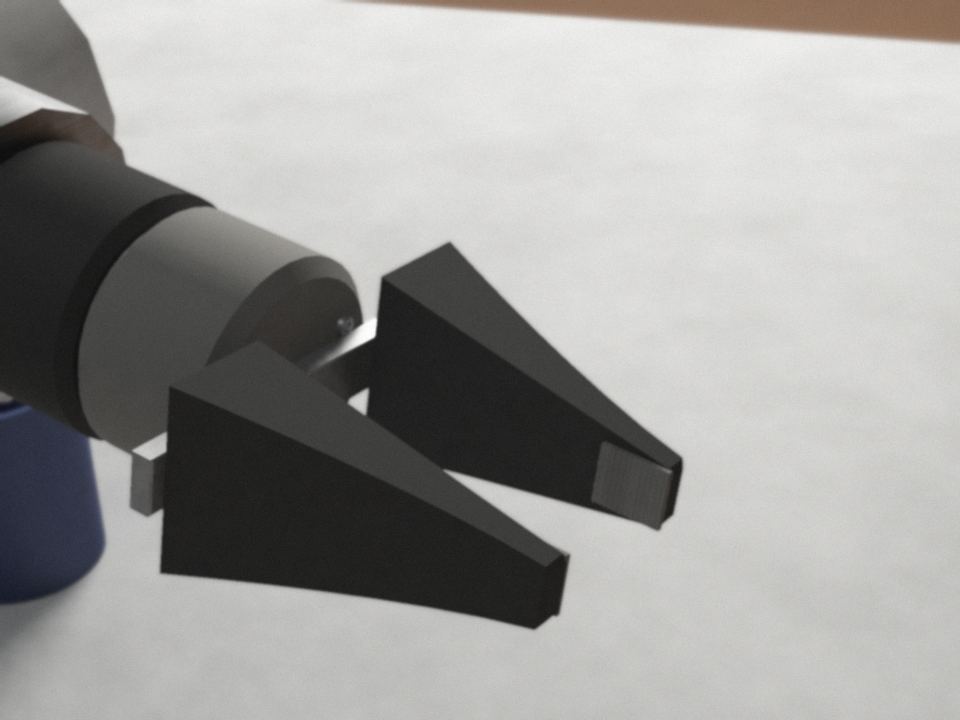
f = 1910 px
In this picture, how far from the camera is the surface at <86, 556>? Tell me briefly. Its depth is about 0.733 m.
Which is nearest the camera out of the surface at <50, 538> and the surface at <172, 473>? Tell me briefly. the surface at <172, 473>
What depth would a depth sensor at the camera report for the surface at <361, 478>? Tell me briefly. Maybe 0.376 m.
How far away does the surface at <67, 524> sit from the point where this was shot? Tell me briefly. 0.719 m.
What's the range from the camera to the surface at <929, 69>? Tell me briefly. Close to 1.139 m.
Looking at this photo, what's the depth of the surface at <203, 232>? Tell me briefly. Estimated at 0.425 m.
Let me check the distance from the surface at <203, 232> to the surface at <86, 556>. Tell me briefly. Somewhere around 0.338 m.
